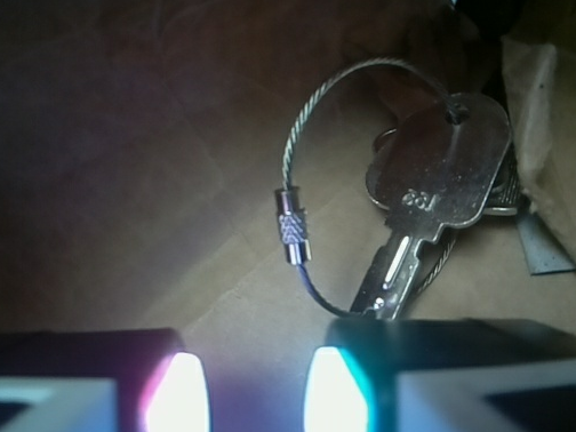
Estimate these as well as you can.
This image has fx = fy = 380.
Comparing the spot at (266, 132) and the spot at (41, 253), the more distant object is the spot at (266, 132).
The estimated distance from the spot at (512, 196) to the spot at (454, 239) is 1.4 centimeters.
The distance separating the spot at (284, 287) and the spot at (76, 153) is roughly 5.5 centimeters.
